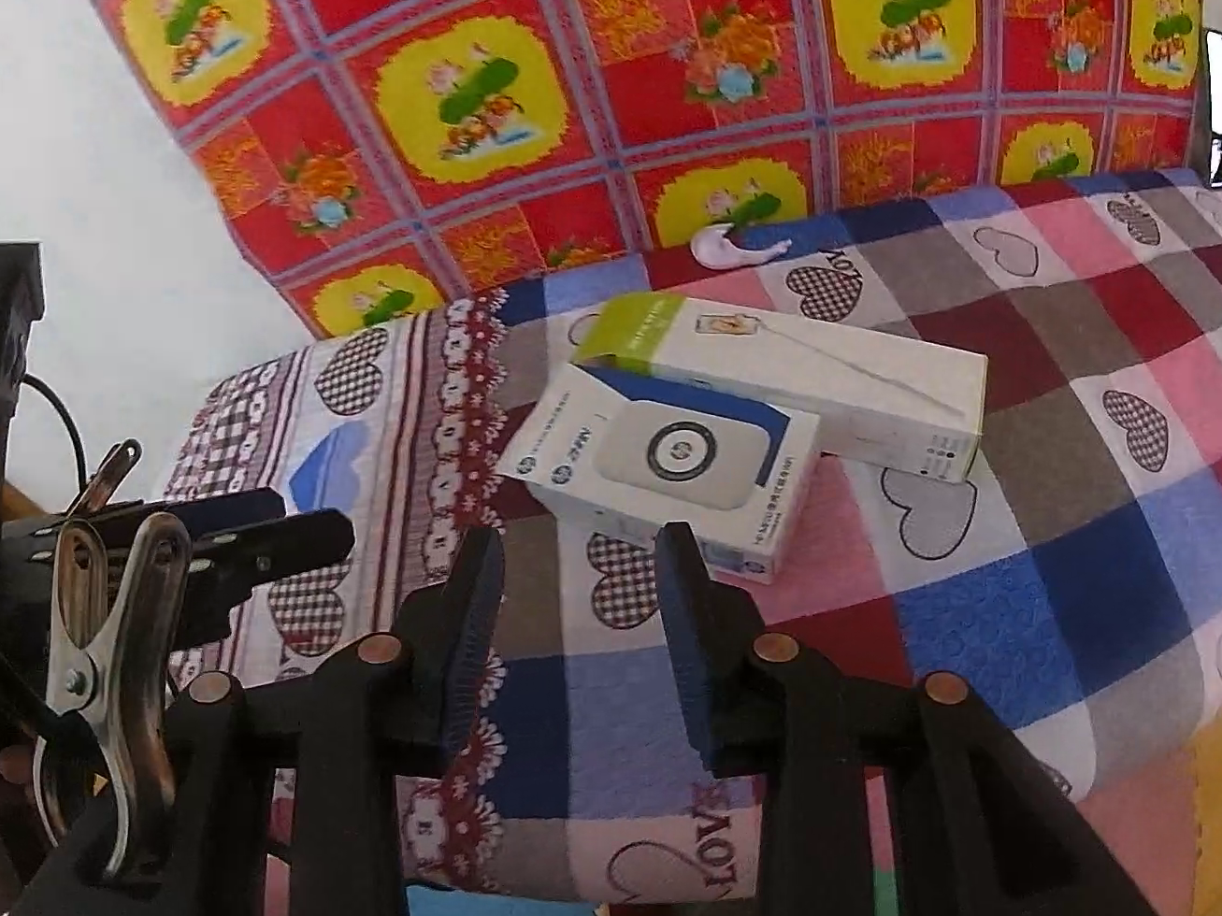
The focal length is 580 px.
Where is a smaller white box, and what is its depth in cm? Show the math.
Position in the image: (615, 450)
Opposite edges: (631, 541), (683, 383)
Span in pixels = sqrt((683 - 631)**2 + (541 - 383)**2) = 166 px
Physical span ~ 8.1 cm
Distance from the camera = focal length * physical span / span in pixels = 580 * 8.1 / 166 = 28.3 cm
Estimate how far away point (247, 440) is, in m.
0.426
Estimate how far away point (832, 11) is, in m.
0.277
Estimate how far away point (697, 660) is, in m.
0.078
